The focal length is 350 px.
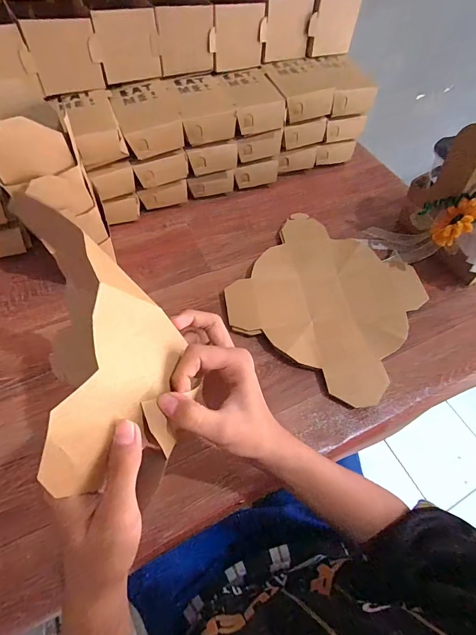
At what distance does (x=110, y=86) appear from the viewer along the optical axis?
579mm

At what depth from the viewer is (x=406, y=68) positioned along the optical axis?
1.207 metres

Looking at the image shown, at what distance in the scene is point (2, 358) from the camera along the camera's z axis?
49.3 cm

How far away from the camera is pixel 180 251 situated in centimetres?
60.5

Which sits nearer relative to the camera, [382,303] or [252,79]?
[382,303]

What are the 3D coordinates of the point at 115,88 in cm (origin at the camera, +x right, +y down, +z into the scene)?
(-20.0, -37.5, 58.7)

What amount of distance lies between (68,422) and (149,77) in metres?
0.607

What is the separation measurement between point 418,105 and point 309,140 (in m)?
0.875

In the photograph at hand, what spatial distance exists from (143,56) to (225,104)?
5.80 inches

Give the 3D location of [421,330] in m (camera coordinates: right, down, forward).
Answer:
(0.283, 0.020, 0.516)

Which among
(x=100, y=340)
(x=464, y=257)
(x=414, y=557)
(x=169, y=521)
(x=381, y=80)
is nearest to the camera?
(x=100, y=340)

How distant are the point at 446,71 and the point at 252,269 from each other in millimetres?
1124

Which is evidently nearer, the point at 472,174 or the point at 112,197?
the point at 472,174

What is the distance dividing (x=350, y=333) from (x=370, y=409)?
11.6 centimetres

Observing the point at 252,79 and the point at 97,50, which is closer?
the point at 97,50

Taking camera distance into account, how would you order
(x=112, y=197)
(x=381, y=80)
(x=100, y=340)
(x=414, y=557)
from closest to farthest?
(x=100, y=340), (x=414, y=557), (x=112, y=197), (x=381, y=80)

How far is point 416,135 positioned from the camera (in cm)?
130.2

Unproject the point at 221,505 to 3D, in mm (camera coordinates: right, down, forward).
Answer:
(-18, 219, 402)

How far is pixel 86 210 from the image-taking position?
456 millimetres

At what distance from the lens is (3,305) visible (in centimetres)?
53.9

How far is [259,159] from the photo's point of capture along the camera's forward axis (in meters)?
0.652

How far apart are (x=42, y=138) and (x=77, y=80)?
0.791ft

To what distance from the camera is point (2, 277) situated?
56.7 cm
